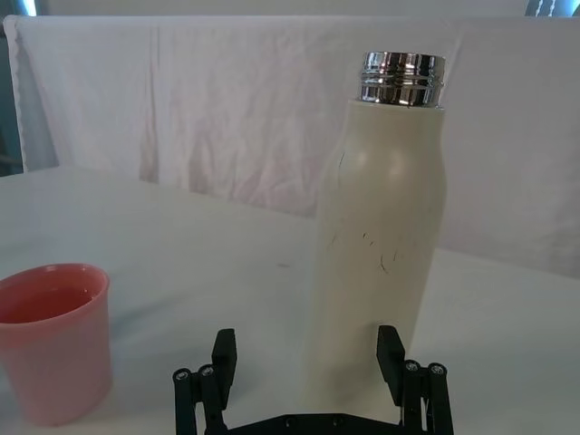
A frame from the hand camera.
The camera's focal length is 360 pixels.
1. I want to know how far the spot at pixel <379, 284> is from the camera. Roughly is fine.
7 in
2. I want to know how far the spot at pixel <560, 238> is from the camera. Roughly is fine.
19 in
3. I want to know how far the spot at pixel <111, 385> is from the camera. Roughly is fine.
10 in
